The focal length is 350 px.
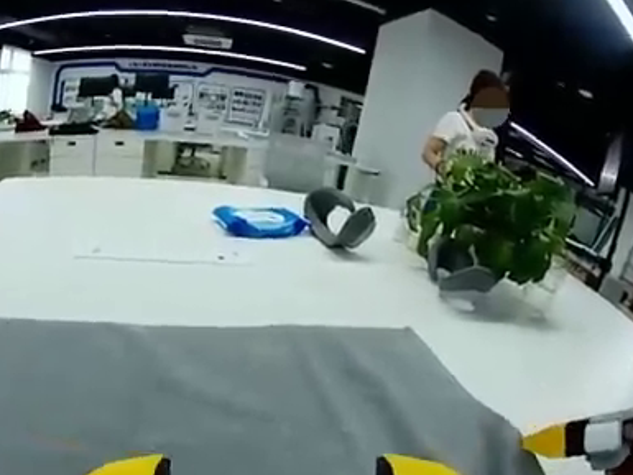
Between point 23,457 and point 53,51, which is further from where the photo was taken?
point 53,51

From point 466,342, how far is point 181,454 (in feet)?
1.386

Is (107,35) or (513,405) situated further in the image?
(107,35)

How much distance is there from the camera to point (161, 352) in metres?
0.300

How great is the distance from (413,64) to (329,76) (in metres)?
3.212

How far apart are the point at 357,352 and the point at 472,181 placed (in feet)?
1.688

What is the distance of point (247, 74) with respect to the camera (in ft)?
19.782

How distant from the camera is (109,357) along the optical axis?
0.886 feet

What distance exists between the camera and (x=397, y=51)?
3617 millimetres

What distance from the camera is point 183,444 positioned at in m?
0.209

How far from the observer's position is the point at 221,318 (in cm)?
38.5

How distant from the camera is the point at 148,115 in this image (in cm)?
308.5

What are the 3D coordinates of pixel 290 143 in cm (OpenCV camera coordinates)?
(-20.2, -77.0, 277.8)

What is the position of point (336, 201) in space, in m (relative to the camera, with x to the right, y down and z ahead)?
(0.045, -0.083, 0.796)

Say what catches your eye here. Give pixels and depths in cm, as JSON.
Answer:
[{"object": "leafy green plant", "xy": [495, 222], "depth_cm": 63.2}, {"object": "grey plant pot", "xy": [479, 278], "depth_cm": 57.4}, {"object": "towel", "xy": [137, 413], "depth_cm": 22.3}, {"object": "flat blue packet", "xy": [257, 219], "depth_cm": 70.0}]

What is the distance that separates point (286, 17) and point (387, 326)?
539.5 centimetres

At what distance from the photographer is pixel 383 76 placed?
150.89 inches

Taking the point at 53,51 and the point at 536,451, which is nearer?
the point at 536,451
